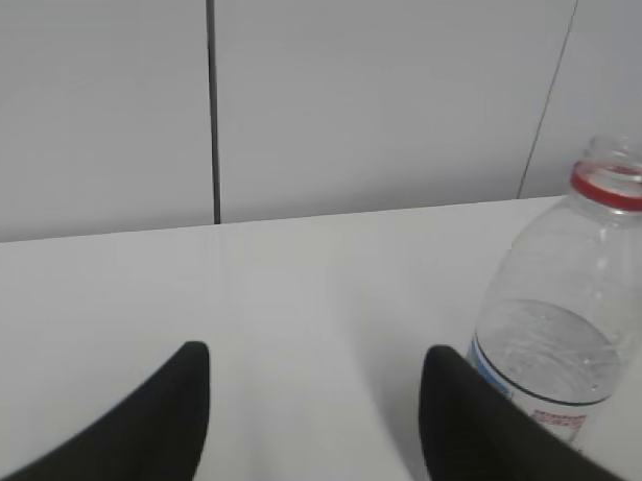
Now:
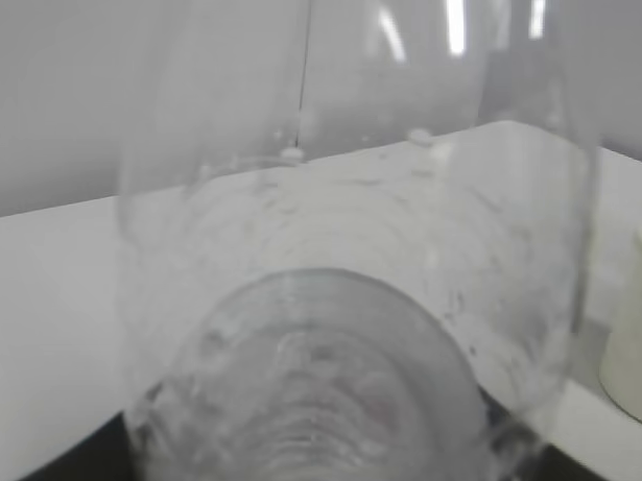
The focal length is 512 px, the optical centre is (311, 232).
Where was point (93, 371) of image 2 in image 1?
[377, 319]
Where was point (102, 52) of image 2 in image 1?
[393, 118]
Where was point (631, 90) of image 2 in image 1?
out of view
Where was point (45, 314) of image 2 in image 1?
[349, 282]
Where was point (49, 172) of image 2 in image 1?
[346, 191]
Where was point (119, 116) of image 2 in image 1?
[394, 158]
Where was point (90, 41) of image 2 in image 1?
[387, 111]
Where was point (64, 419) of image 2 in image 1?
[364, 340]
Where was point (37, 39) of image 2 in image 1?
[357, 112]
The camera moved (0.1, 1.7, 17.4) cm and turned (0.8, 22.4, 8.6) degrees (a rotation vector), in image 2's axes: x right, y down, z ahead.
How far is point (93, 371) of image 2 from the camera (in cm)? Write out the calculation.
Match in image 1: (377, 319)
Lens distortion: small
Corrected for the turn = (377, 319) rotated by (-0.8, -22.4, -8.6) degrees = (187, 333)
Disparity in x = 187 - 93 = 94 px
Pixels from centre = 187 - 311 = -124 px
Depth = (focal length × move right - pixels from centre × move ahead) / disparity = (512 × 0.1 - (-124) × 17.4) / 94 = (51.2 - (-2157.6)) / 94 = 2208.8 / 94 = 23.5 cm
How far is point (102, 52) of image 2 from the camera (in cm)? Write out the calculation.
Match in image 1: (393, 118)
Lens distortion: small
Corrected for the turn = (393, 118) rotated by (-0.8, -22.4, -8.6) degrees = (173, 127)
Disparity in y = 127 - 52 = 75 px
Pixels from centre = 127 - 232 = -105 px
Depth = (focal length × move down - pixels from centre × move ahead) / disparity = (512 × 1.7 - (-105) × 17.4) / 75 = (870.4 - (-1827)) / 75 = 2697.4 / 75 = 36.0 cm
